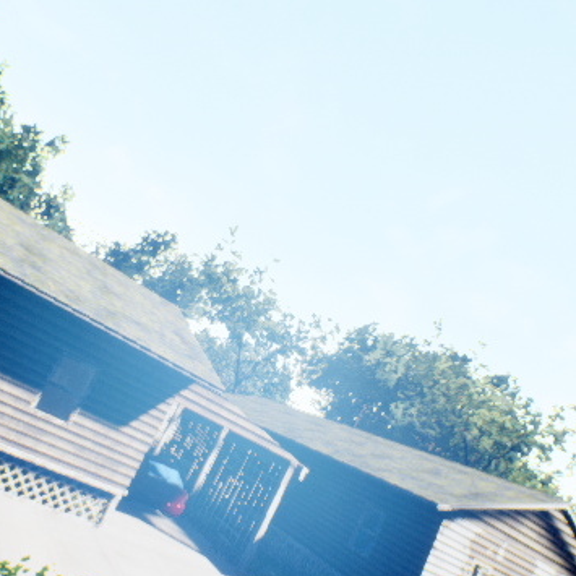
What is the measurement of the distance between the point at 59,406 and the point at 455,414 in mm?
60350

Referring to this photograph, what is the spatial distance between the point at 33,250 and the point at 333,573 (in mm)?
14083

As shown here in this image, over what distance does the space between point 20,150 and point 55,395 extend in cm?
6982

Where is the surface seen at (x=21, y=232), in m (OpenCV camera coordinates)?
(-7.22, -1.42, 13.92)

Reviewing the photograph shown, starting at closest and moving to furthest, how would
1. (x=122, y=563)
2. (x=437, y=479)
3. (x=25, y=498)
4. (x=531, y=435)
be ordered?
1. (x=122, y=563)
2. (x=25, y=498)
3. (x=437, y=479)
4. (x=531, y=435)

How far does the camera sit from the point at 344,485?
18.9m

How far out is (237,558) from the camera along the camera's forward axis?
53.8 ft

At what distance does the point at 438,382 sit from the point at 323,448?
182 feet

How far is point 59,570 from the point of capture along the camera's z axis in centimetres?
892

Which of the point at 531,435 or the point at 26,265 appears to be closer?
the point at 26,265

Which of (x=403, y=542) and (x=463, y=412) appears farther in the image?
(x=463, y=412)

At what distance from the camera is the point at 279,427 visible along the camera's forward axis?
23.1 metres

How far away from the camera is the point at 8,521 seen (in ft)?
32.8

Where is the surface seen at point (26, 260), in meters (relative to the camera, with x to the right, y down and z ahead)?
(-6.07, -0.58, 11.87)

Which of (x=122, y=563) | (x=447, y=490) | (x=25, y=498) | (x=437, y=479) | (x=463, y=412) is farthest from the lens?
(x=463, y=412)

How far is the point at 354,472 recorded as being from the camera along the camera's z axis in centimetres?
1895

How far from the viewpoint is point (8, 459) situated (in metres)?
11.4

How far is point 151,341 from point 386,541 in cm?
1024

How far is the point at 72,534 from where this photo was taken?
36.3 ft

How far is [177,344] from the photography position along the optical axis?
45.9 feet

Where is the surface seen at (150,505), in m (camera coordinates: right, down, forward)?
(-4.56, 7.23, 16.32)

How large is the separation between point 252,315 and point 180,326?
41.7m

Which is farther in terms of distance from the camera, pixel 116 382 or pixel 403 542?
pixel 403 542
